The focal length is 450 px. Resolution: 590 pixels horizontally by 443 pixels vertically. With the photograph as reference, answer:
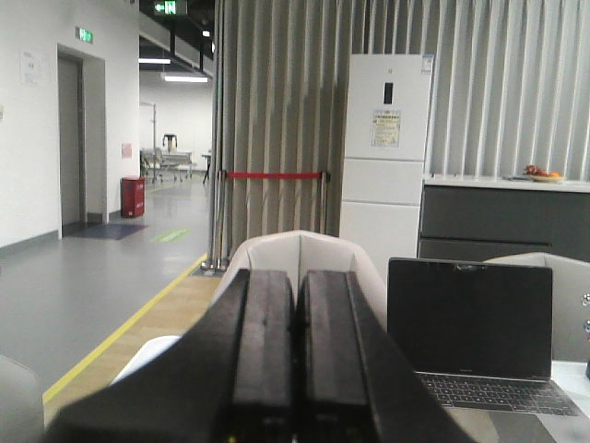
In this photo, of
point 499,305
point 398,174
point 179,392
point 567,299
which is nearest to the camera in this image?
point 179,392

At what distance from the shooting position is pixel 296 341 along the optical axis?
0.088m

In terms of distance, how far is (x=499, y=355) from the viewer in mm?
839

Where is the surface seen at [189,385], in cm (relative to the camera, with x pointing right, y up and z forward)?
(-1.6, -2.8, 6.9)

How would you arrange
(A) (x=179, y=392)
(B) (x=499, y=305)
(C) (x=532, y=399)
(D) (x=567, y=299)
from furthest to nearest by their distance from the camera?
(D) (x=567, y=299) → (B) (x=499, y=305) → (C) (x=532, y=399) → (A) (x=179, y=392)

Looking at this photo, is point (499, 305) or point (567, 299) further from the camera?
point (567, 299)

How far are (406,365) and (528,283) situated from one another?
2.866ft

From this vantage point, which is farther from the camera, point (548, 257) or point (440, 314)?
point (548, 257)

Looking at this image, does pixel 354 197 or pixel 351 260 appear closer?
pixel 351 260

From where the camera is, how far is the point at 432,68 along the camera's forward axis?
3.222m

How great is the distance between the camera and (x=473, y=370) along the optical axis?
0.840 m

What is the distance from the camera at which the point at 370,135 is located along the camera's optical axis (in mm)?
3330

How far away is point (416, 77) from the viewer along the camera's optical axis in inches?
127.00

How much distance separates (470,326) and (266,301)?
0.843 m

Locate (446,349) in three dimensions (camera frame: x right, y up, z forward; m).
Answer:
(0.280, -0.275, 0.845)

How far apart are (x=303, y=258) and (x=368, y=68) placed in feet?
7.696

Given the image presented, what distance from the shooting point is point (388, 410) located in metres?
0.068

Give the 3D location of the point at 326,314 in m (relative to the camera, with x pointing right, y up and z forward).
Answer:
(0.006, -0.023, 0.094)

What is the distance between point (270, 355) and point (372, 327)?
0.074 feet

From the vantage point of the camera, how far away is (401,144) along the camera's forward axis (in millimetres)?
3304

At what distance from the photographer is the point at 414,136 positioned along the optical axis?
3.281m

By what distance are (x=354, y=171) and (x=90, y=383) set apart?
85.20 inches
